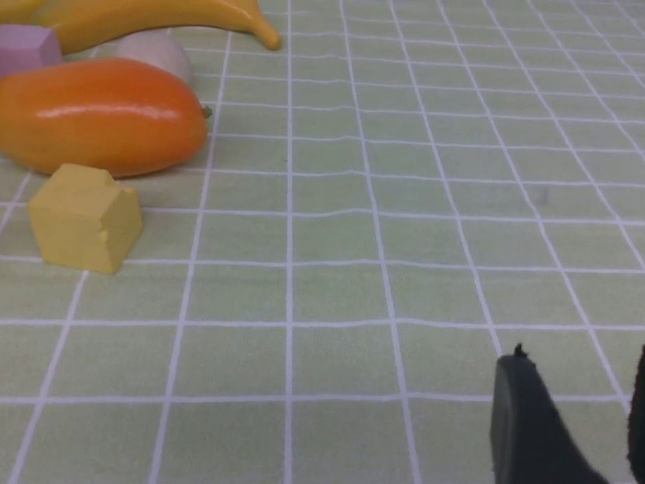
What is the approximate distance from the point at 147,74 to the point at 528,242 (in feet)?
0.73

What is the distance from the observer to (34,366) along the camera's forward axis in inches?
9.91

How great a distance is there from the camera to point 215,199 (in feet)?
1.12

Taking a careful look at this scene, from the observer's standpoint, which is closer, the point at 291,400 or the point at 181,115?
the point at 291,400

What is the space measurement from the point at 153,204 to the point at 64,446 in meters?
0.14

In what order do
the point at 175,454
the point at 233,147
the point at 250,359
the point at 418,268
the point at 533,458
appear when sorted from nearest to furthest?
1. the point at 533,458
2. the point at 175,454
3. the point at 250,359
4. the point at 418,268
5. the point at 233,147

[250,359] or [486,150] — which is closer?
[250,359]

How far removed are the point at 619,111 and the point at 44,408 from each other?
418 mm

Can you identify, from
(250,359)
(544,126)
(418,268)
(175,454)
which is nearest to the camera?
(175,454)

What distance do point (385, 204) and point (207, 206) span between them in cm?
9.9

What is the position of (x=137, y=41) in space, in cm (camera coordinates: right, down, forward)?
(-13.2, -14.3, 44.6)

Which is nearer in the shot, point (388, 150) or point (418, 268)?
point (418, 268)

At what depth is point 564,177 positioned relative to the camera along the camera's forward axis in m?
0.38

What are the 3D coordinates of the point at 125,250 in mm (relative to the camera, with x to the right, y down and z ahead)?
(-95, 4, 298)

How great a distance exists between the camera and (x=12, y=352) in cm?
25.6

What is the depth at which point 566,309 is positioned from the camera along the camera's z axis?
293 millimetres

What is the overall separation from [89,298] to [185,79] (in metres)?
0.21

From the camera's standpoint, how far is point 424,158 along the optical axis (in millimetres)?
383

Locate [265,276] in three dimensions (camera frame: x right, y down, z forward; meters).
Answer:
(-0.028, 0.017, 0.298)

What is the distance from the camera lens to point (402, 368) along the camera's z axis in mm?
260

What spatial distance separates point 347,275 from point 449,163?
12.3 cm

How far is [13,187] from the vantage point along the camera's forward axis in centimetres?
33.6

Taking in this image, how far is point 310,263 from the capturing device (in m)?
0.31
